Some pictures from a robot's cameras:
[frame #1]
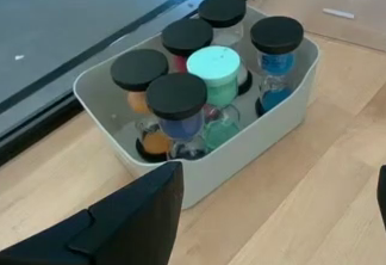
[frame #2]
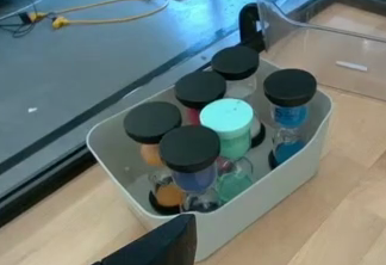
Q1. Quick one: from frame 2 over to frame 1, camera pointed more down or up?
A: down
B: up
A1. A

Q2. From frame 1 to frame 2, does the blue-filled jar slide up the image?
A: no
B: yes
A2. A

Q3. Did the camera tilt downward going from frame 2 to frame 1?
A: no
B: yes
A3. B

